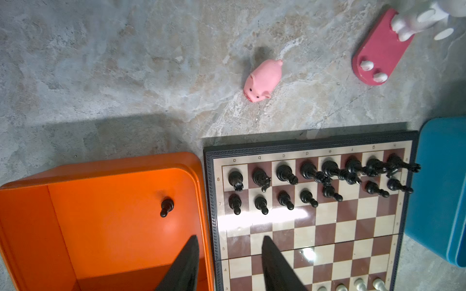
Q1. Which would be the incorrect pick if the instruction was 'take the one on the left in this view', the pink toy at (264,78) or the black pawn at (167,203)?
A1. the pink toy

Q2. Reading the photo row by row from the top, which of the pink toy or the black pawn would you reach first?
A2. the pink toy

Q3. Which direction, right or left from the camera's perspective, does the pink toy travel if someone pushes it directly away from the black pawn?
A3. right

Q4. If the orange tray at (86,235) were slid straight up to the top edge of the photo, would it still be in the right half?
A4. no

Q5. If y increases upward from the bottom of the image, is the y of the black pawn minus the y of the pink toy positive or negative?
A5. negative

